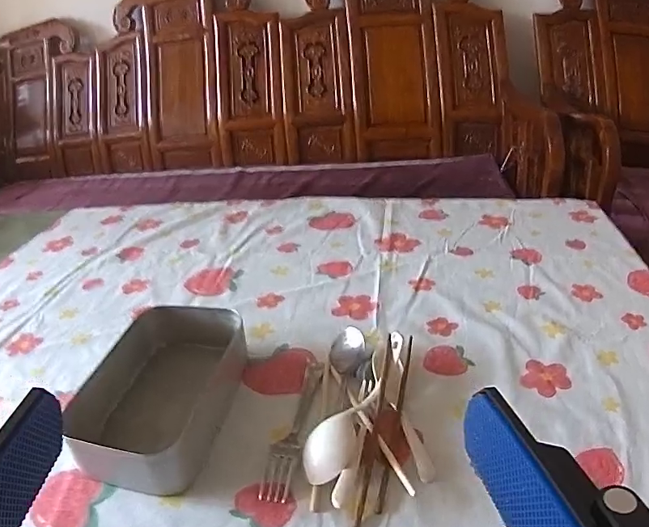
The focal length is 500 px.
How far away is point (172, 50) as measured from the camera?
5.034 ft

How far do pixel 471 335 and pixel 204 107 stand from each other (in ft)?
4.308

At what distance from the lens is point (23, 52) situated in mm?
1620

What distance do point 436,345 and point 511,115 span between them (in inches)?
37.48

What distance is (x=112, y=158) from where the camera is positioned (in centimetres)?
167.1

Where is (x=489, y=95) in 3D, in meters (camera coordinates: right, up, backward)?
(0.511, 0.500, -1.395)

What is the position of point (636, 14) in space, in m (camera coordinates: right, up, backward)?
(1.022, 0.770, -1.214)

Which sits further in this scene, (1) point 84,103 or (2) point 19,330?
(1) point 84,103

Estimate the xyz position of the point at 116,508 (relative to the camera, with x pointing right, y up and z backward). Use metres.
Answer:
(-0.165, -0.205, -0.350)

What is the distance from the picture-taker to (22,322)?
607 millimetres

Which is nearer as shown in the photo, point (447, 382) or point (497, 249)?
point (447, 382)

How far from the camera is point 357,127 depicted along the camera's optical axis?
1.493 meters

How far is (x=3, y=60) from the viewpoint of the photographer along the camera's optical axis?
5.400 feet

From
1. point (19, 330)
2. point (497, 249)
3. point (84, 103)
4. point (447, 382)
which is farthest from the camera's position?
point (84, 103)

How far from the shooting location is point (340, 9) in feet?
4.636

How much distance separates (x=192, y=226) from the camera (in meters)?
0.866

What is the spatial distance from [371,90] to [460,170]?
0.375 m

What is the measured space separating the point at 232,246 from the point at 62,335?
0.306m

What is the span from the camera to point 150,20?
1.510 meters

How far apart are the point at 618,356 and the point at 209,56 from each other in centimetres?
147.6

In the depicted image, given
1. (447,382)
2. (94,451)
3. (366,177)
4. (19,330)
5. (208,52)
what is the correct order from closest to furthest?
(94,451) → (447,382) → (19,330) → (366,177) → (208,52)

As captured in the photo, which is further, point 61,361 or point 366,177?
point 366,177

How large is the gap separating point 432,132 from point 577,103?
478mm
